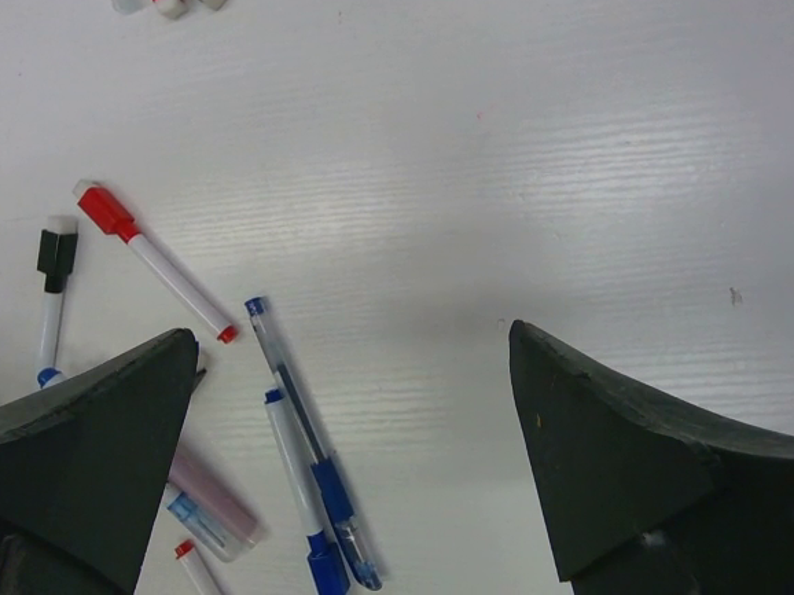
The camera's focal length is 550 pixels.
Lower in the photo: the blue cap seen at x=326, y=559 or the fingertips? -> the blue cap seen at x=326, y=559
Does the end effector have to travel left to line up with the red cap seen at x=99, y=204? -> yes
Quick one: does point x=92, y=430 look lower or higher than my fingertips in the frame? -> lower
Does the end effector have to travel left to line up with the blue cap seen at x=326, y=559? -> yes
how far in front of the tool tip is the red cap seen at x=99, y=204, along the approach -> 11.5 centimeters
